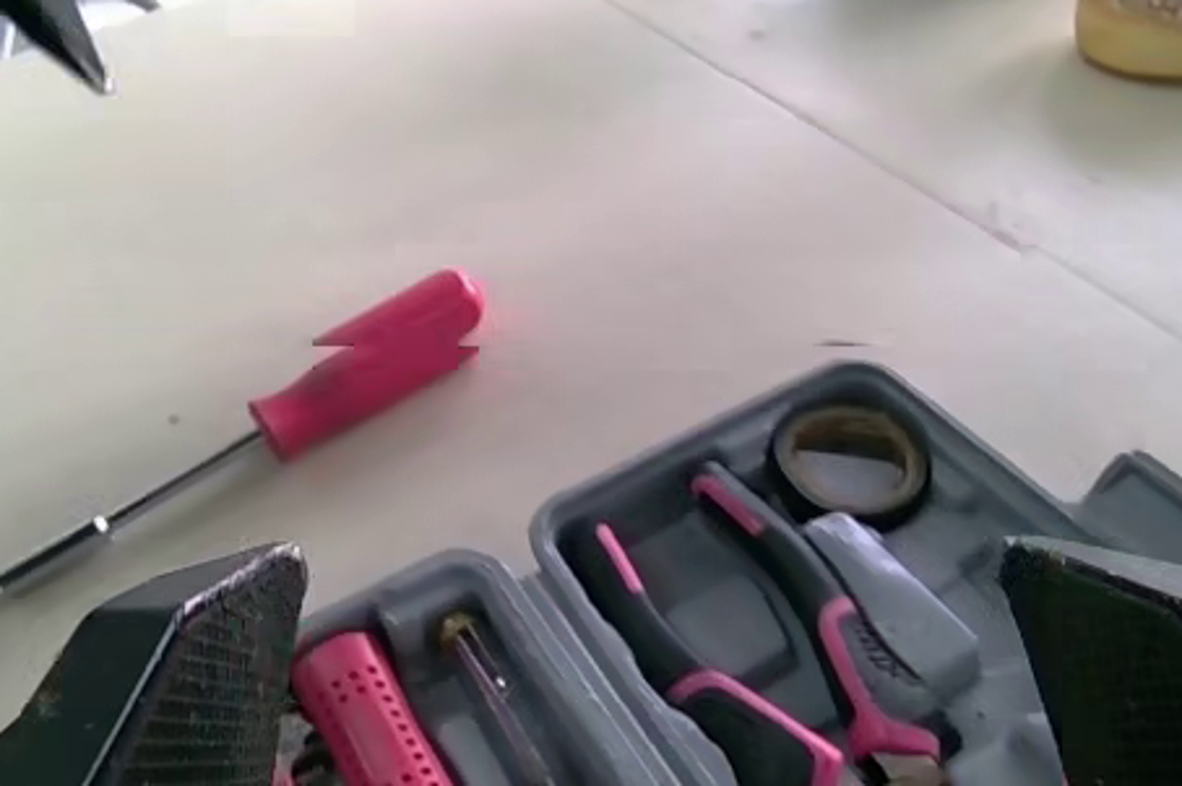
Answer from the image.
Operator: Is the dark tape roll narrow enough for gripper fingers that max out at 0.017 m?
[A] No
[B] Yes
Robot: A
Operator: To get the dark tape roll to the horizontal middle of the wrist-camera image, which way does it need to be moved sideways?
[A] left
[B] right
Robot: A
